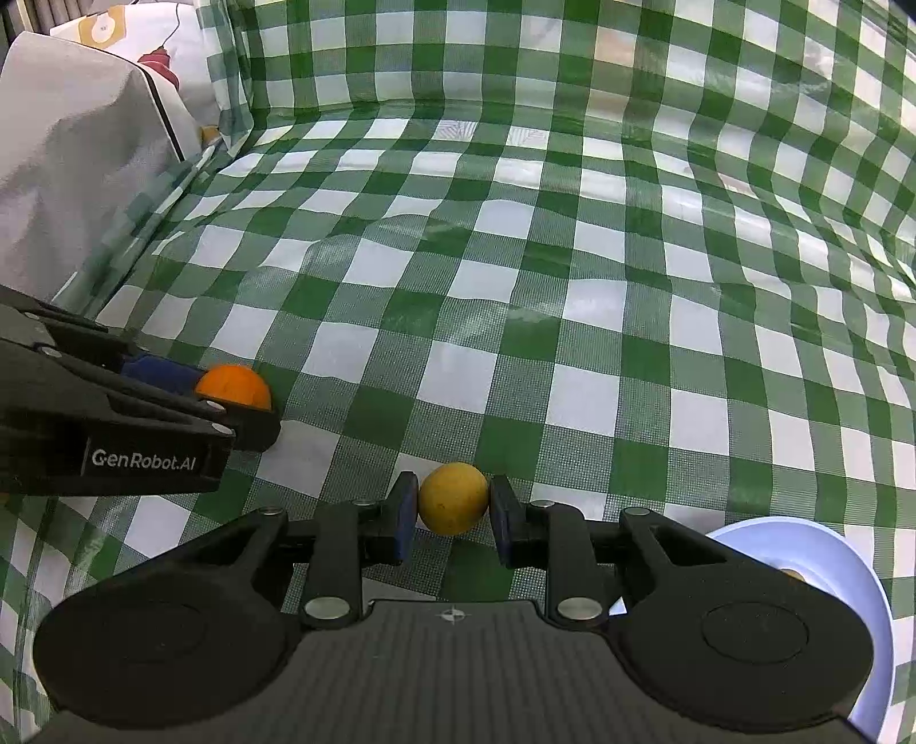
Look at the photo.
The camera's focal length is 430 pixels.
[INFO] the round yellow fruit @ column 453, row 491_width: 0.025 meters
